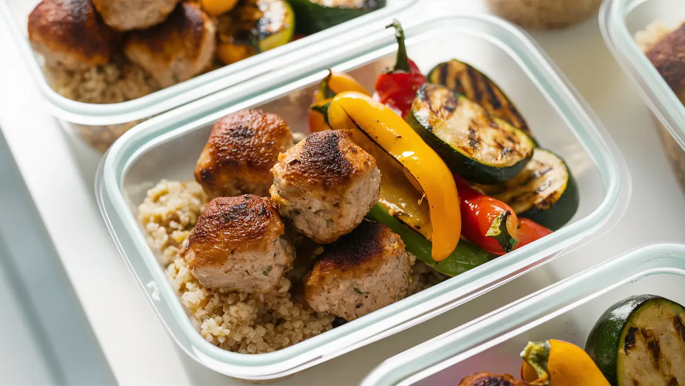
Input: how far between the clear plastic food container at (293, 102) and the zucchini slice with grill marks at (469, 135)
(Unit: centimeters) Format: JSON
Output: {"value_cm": 7.8}
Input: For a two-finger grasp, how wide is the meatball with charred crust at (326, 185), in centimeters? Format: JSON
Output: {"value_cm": 3.6}
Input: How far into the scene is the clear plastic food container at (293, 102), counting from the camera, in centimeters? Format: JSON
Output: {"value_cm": 40.6}
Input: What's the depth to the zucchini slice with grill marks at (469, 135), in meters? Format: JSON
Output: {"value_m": 0.375}
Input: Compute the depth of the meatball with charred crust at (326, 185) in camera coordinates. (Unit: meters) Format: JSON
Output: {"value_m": 0.337}
